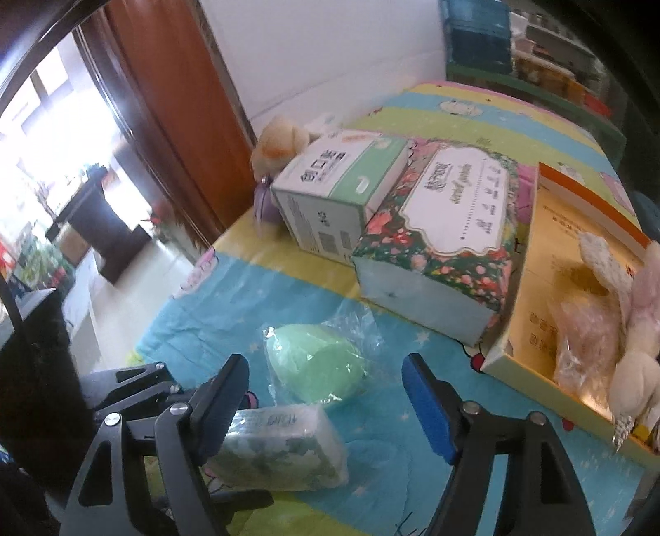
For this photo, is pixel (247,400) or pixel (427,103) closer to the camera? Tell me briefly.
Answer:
Pixel (247,400) is nearer the lens.
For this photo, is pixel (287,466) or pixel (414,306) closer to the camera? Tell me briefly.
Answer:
Pixel (287,466) is nearer the lens.
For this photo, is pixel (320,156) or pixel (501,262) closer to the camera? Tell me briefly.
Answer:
Pixel (501,262) is nearer the lens.
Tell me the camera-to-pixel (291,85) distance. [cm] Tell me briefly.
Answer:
I'd say 24.4 cm.
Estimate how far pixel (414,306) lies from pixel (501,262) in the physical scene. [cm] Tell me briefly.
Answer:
About 5.6 cm.
